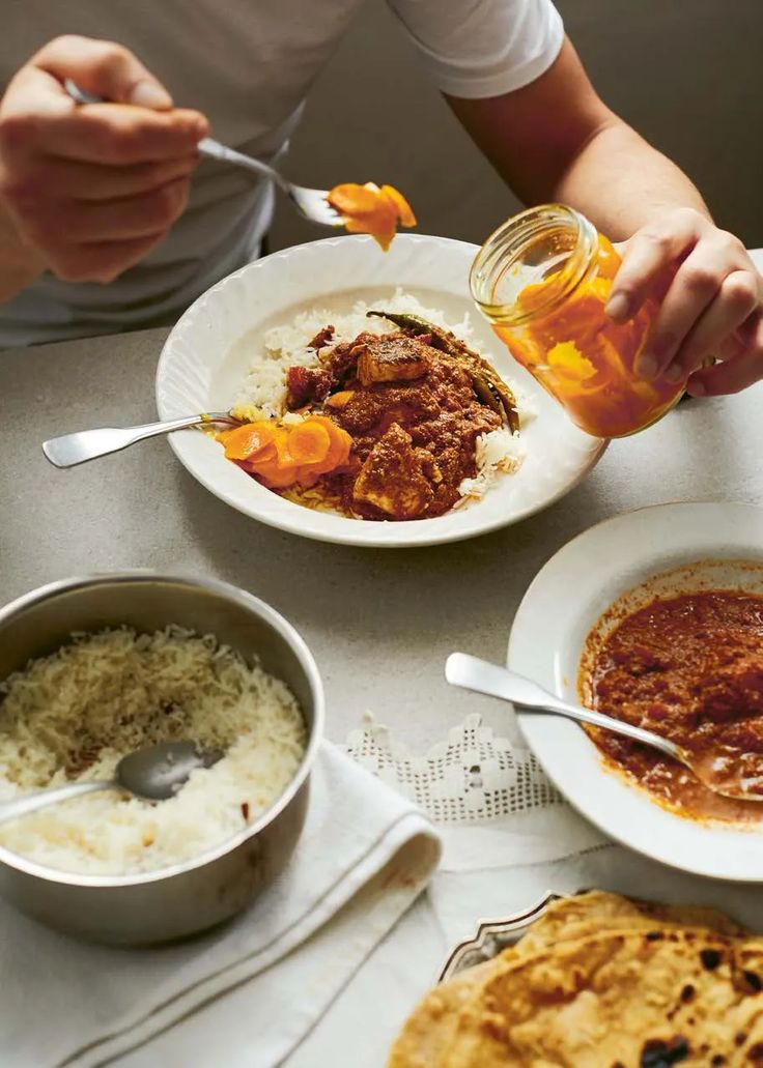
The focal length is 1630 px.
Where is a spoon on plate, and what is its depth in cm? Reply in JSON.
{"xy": [119, 437], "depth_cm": 94.6}
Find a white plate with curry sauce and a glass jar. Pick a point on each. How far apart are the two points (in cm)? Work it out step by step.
White plate with curry sauce: at (339, 285), depth ≈ 110.1 cm
Glass jar: at (569, 319), depth ≈ 85.7 cm
Offset across the image ≈ 13.9 cm
Depth offset = 110.1 - 85.7 = 24.4 cm
Distance = √(offset across the image² + depth offset²) = √(13.9² + 24.4²) = 28.1 cm
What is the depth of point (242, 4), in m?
1.074
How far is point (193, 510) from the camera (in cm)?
97.3
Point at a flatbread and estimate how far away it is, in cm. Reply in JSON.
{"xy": [617, 918], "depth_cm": 75.7}
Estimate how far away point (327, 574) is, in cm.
93.7
